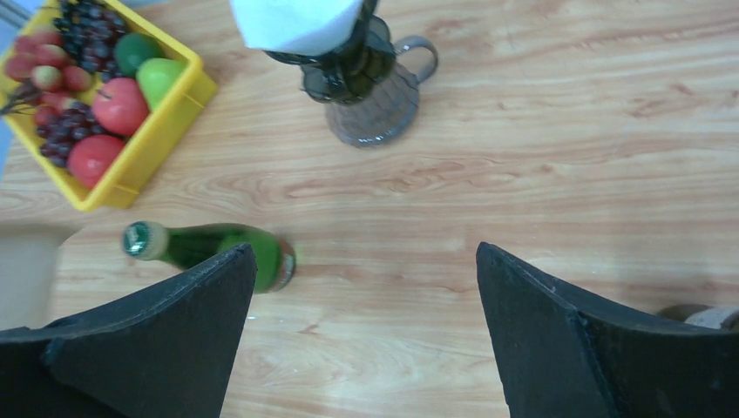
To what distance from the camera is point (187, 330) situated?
9.5 centimetres

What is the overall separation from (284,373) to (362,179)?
226 millimetres

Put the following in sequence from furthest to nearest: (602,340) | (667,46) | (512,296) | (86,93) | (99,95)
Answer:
(86,93) > (99,95) > (667,46) > (512,296) > (602,340)

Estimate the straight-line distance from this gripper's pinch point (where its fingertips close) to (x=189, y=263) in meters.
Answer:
0.20

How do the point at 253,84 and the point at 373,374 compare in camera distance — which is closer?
the point at 373,374

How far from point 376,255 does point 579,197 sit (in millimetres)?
206

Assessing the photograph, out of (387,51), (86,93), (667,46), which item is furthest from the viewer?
(86,93)

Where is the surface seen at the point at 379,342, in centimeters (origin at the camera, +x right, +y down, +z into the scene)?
(1.4, 13.6, 37.5)

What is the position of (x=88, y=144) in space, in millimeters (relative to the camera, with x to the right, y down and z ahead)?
(-354, -80, 472)

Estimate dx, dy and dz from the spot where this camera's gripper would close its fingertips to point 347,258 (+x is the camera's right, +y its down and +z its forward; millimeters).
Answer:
(-14, 38, 258)

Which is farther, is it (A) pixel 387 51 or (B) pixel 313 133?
(B) pixel 313 133

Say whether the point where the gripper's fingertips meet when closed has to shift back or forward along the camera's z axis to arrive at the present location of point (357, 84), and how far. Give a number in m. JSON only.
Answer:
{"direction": "forward", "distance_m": 0.164}

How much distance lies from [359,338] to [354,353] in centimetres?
1.6

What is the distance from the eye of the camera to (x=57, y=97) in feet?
1.88

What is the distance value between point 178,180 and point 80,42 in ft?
1.01

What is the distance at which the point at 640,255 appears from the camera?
1.071 ft

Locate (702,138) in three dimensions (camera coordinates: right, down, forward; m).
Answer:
(0.304, -0.062, 0.334)

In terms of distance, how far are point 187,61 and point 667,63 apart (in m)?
0.54

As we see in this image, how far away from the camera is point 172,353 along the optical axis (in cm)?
8.8

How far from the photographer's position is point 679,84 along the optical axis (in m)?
0.35

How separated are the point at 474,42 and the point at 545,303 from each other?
405mm

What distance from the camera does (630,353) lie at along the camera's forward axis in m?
0.06

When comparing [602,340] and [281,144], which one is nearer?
[602,340]

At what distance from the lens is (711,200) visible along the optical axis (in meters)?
0.32

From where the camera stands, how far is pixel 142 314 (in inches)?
3.08

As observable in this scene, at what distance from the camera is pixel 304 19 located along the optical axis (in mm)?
250

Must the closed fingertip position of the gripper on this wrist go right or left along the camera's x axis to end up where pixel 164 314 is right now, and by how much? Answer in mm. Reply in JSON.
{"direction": "left", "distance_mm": 40}
